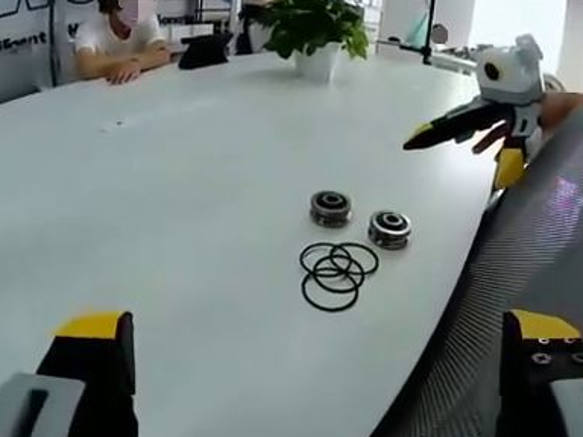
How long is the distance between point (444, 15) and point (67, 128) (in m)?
6.02

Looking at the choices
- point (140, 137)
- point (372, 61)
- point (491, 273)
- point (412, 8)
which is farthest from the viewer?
point (412, 8)

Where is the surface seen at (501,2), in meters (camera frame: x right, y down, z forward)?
(3.545, -3.597, 3.637)

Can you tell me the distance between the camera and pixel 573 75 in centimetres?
337.4

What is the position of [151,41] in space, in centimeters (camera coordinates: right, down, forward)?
(-60.7, -69.6, 108.8)

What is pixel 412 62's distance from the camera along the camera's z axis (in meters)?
1.70

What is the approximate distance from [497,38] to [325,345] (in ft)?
19.54

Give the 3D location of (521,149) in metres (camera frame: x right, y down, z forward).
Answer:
(0.226, -0.061, 0.251)

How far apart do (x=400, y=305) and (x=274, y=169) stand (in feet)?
0.81

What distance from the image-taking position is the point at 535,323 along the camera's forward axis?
85 millimetres

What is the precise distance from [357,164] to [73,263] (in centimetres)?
37.1

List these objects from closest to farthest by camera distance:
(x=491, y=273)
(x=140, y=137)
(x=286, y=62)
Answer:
(x=491, y=273) → (x=140, y=137) → (x=286, y=62)

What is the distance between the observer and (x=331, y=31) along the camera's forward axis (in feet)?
2.66

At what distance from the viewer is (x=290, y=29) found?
0.83 m

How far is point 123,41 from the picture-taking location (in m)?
1.04

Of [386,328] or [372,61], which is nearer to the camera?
[386,328]

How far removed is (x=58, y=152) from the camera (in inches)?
16.33

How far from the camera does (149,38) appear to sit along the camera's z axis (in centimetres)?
109.4

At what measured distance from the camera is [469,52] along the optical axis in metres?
3.64

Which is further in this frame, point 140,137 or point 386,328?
point 140,137

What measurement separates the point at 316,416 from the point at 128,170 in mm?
362

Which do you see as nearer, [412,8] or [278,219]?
[278,219]

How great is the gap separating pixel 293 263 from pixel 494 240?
0.693 feet
